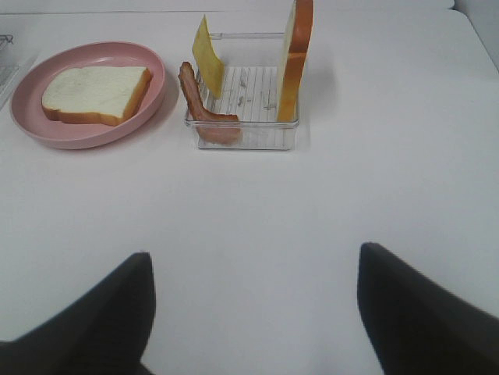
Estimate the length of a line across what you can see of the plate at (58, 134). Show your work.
Actual size ≈ 19.9 cm
Edge pixels: (15, 120), (165, 70)
Size in pixels = √((165 - 15)² + (120 - 70)²) = 158 px
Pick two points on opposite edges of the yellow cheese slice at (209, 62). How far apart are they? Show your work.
Actual size ≈ 9.1 cm
Edge pixels: (197, 30), (221, 93)
Size in pixels = √((221 - 197)² + (93 - 30)²) = 67 px
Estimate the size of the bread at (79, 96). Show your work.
Actual size ≈ 13.2 cm
Edge pixels: (42, 96), (143, 96)
Size in pixels = 143 - 42 = 101 px
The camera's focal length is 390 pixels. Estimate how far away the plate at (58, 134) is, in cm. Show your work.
Distance from the camera = focal length × actual size / size in pixels = 390 × 19.9 / 158 = 49.1 cm
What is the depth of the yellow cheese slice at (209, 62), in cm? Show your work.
Distance from the camera = focal length × actual size / size in pixels = 390 × 9.1 / 67 = 53.0 cm
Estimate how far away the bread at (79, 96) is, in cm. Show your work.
Distance from the camera = focal length × actual size / size in pixels = 390 × 13.2 / 101 = 51.0 cm
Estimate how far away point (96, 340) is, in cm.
7.8
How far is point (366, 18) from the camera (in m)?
0.652
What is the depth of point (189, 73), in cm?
45.6
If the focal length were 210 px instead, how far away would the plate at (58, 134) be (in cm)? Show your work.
Distance from the camera = focal length × actual size / size in pixels = 210 × 19.9 / 158 = 26.4 cm
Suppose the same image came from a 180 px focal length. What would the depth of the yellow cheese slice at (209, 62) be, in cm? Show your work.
Distance from the camera = focal length × actual size / size in pixels = 180 × 9.1 / 67 = 24.4 cm
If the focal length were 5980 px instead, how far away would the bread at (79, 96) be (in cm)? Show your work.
Distance from the camera = focal length × actual size / size in pixels = 5980 × 13.2 / 101 = 781.5 cm
